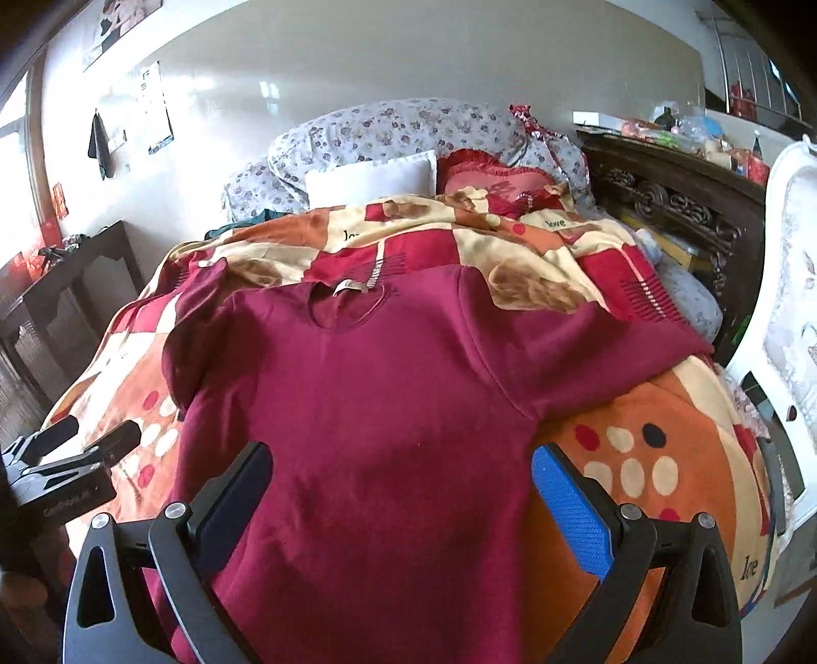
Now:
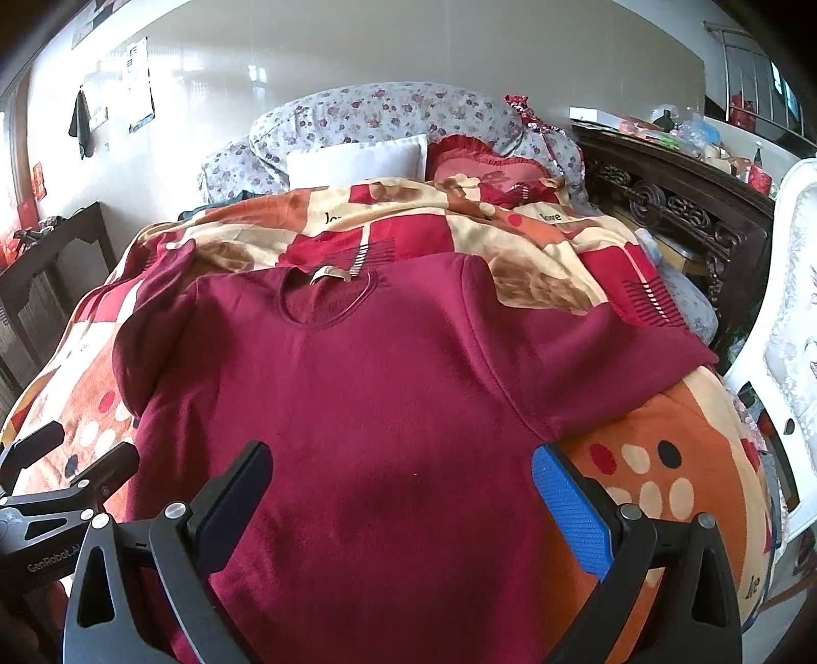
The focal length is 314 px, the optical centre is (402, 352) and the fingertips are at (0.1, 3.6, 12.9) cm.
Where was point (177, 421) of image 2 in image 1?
[222, 410]
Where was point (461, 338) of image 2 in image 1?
[459, 336]
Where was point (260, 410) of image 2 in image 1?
[293, 399]
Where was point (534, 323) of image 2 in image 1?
[524, 322]
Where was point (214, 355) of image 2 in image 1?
[252, 355]
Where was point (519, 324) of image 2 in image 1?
[509, 324]
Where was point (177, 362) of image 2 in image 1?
[220, 362]
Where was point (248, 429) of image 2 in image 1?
[284, 414]
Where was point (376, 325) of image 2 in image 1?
[389, 328]
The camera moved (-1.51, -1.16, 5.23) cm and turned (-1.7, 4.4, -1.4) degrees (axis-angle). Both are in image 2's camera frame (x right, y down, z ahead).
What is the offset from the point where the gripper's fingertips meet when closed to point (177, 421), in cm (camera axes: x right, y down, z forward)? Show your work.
In image 1: (222, 410)
Lens distortion: too large to triangulate
Depth by eye ~ 21.1 cm
Right of the camera ~ -19.0 cm
Down from the camera ~ 5.8 cm
From the fingertips = (right, down, depth) - fingertips = (-19.0, 5.8, 21.1) - (0.1, 3.6, 12.9) = (-19.1, 2.2, 8.2) cm
Is that point where the fingertips would close? no
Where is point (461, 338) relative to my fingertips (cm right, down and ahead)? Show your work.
In image 1: (459, 336)
Lens distortion: small
Corrected for the turn = (459, 336) rotated by (1.7, -4.4, 1.4) degrees = (435, 328)
Shift in x = 435 - 461 = -26 px
Pixels from centre = 435 - 402 = 33 px
Depth = (focal length * move right - pixels from centre * move ahead) / shift = (314 * (-1.51) - 33 * 5.23) / (-26) = (-474.14 - 172.59) / (-26) = -646.73 / (-26) = 24.9 cm
Right of the camera = (x - centre x) * depth / focal length = (461 - 402) * 24.9 / 314 = 4.7 cm
Down from the camera = (y - centre y) * depth / focal length = (338 - 352) * 24.9 / 314 = -1.1 cm
From the fingertips = (right, down, depth) - fingertips = (4.7, -1.1, 24.9) - (0.1, 3.6, 12.9) = (4.6, -4.7, 12.0) cm
Is that point where the fingertips would close? no
